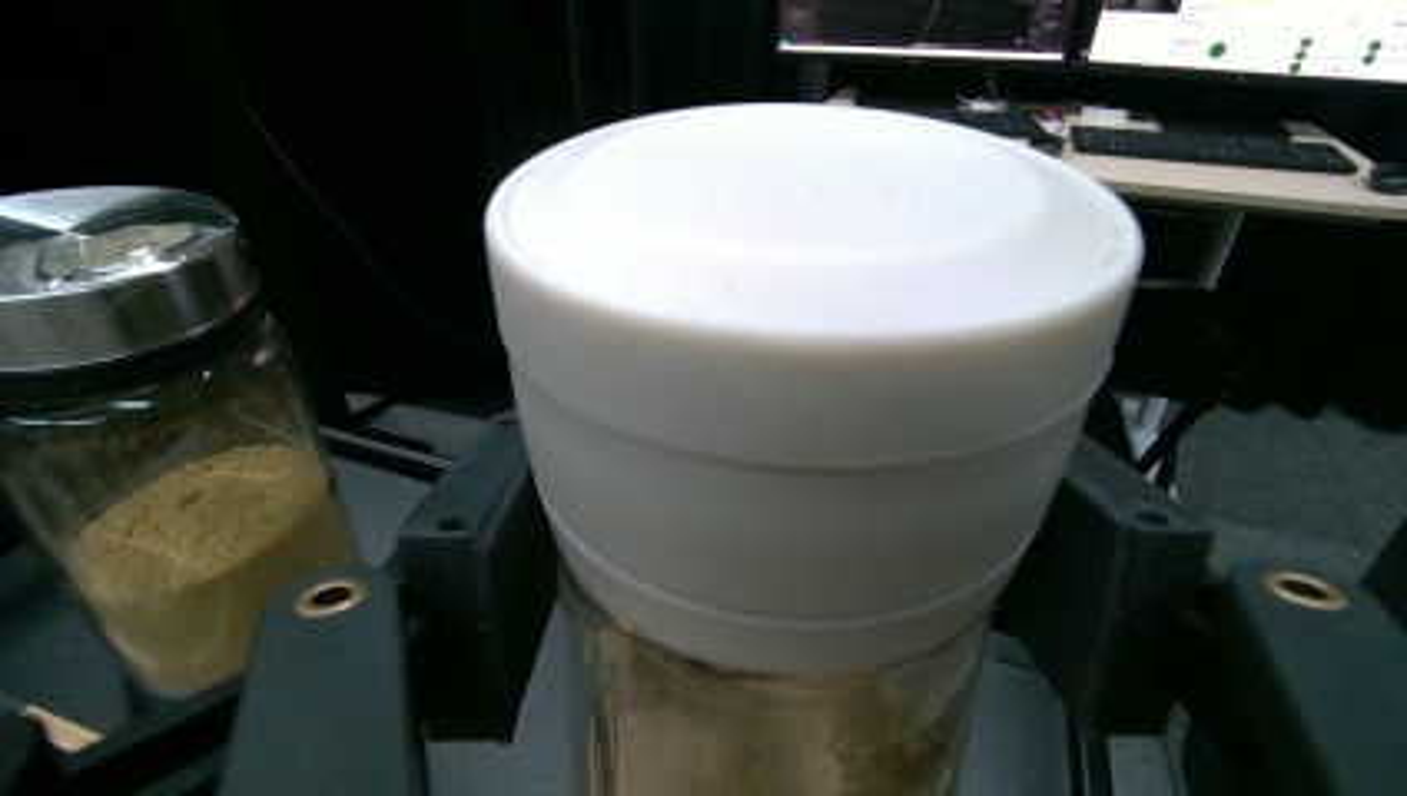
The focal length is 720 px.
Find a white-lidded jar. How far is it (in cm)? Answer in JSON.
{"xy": [814, 286], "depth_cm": 5.3}
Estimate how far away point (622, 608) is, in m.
0.07
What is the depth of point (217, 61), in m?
1.12
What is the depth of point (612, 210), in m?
0.06
